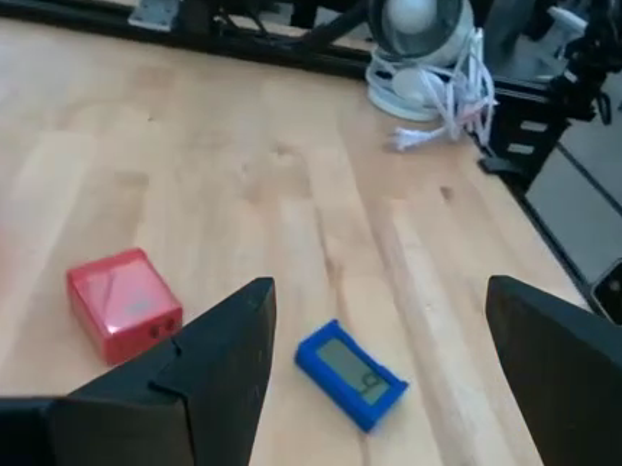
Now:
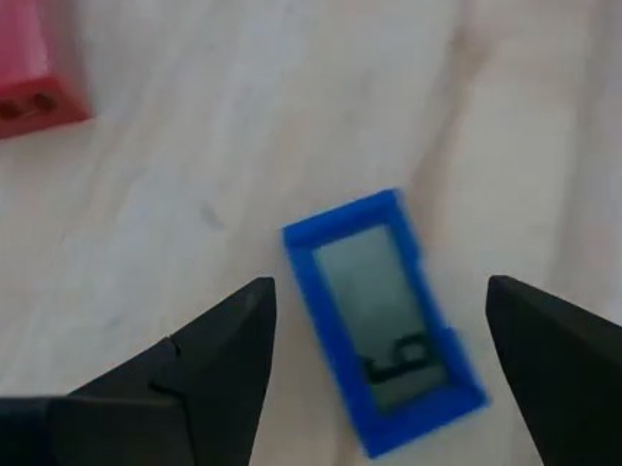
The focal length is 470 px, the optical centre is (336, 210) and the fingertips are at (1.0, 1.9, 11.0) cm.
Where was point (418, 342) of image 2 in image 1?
[371, 375]
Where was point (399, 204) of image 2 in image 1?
[339, 325]
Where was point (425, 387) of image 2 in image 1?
[382, 391]
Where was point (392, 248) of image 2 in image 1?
[343, 345]
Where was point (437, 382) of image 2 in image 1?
[386, 388]
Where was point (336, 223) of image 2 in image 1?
[318, 338]
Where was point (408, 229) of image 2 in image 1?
[346, 334]
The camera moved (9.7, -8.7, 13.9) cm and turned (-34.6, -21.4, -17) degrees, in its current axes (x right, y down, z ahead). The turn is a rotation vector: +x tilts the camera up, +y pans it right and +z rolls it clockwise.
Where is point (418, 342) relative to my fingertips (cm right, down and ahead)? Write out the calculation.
Same point in image 1: (371, 375)
Lens distortion: small
Without the rotation = (371, 375) rotated by (34.6, 21.4, 17) degrees = (550, 116)
Shift in y = 116 − 342 = -226 px
Pixels from centre = 116 − 210 = -94 px
Depth = (focal length × move down − pixels from centre × move ahead) / shift = (470 × (-8.7) − (-94) × 13.9) / (-226) = (-4089 − (-1306.6)) / (-226) = -2782.4 / (-226) = 12.3 cm
Right of the camera = (x − centre x) × depth / focal length = (418 − 336) × 12.3 / 470 = 2.1 cm
Down from the camera = (y − centre y) × depth / focal length = (342 − 210) × 12.3 / 470 = 3.5 cm
From the fingertips = (right, down, depth) − fingertips = (2.1, 3.5, 12.3) − (1.0, 1.9, 11.0) = (1.1, 1.6, 1.3) cm
Would the fingertips close on that exact spot? no
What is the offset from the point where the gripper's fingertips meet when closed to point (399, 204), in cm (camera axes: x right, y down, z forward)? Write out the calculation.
Same point in image 1: (339, 325)
Lens distortion: small
Without the rotation = (339, 325) rotated by (34.6, 21.4, 17) degrees = (538, 55)
Shift in y = 55 − 204 = -149 px
Pixels from centre = 55 − 210 = -155 px
Depth = (focal length × move down − pixels from centre × move ahead) / shift = (470 × (-8.7) − (-155) × 13.9) / (-149) = (-4089 − (-2154.5)) / (-149) = -1934.5 / (-149) = 13.0 cm
Right of the camera = (x − centre x) × depth / focal length = (399 − 336) × 13.0 / 470 = 1.7 cm
Down from the camera = (y − centre y) × depth / focal length = (204 − 210) × 13.0 / 470 = -0.2 cm
From the fingertips = (right, down, depth) − fingertips = (1.7, -0.2, 13.0) − (1.0, 1.9, 11.0) = (0.7, -2.1, 2.0) cm
Would the fingertips close on that exact spot? no
